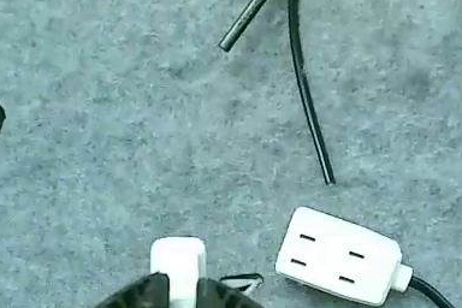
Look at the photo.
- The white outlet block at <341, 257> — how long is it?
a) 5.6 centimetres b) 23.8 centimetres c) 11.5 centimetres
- a
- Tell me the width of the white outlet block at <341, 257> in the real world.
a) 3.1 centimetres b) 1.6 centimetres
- a
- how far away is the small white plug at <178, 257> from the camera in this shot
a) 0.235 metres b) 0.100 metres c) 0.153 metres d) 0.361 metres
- c
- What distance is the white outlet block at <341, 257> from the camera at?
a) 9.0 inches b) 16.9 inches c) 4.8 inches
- a
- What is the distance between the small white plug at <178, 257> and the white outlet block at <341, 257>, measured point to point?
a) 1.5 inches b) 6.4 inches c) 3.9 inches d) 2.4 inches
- c
